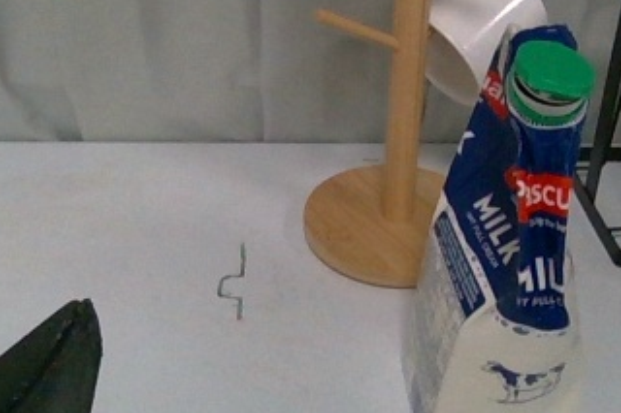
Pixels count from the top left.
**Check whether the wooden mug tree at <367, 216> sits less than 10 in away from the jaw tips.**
nope

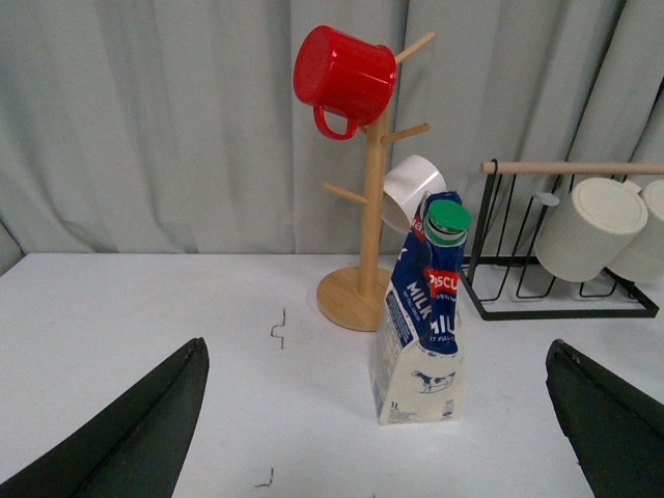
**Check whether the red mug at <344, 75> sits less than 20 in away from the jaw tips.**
yep

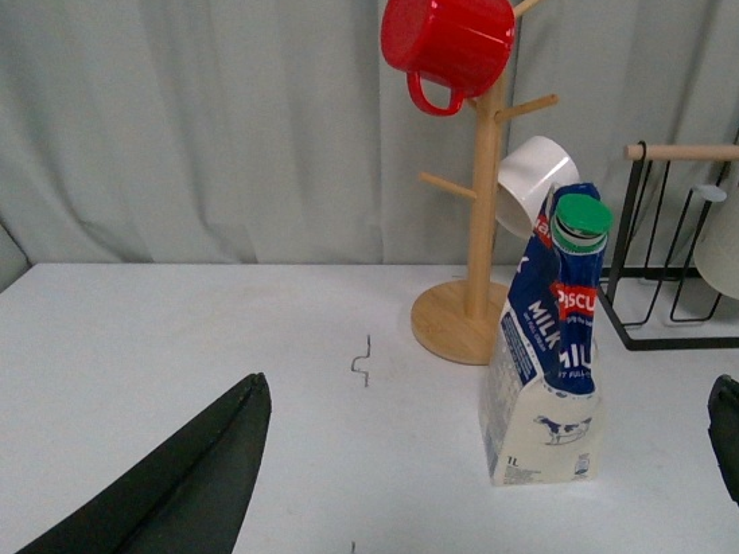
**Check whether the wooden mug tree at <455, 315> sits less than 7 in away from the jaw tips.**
nope

